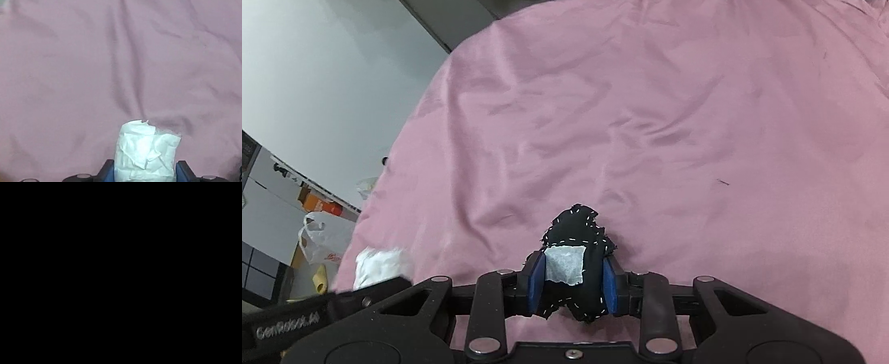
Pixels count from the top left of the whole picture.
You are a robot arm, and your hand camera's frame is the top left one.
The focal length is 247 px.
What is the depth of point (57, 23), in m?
0.300
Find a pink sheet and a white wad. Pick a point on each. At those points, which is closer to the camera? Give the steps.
Pink sheet: pixel (150, 45), depth ≈ 30.7 cm
White wad: pixel (146, 161), depth ≈ 13.7 cm
Depths: 13.7 < 30.7
Closer: white wad
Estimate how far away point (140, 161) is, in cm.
13.7
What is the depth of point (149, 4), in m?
0.344
